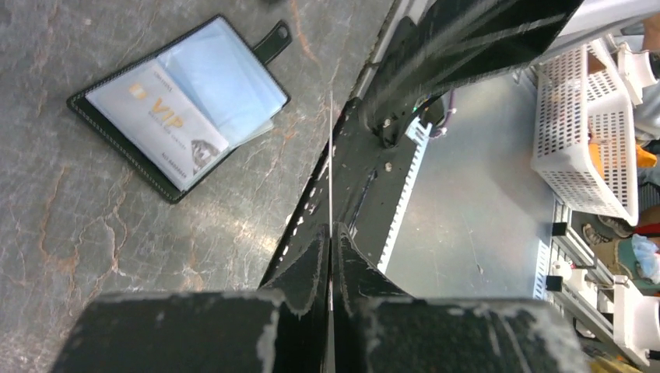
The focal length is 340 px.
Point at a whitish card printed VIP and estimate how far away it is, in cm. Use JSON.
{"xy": [143, 102], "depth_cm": 25.9}
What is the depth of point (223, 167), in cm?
30.1
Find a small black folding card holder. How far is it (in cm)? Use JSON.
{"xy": [275, 40], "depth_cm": 35.2}
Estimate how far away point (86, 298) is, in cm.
23.0
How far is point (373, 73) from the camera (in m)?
0.434
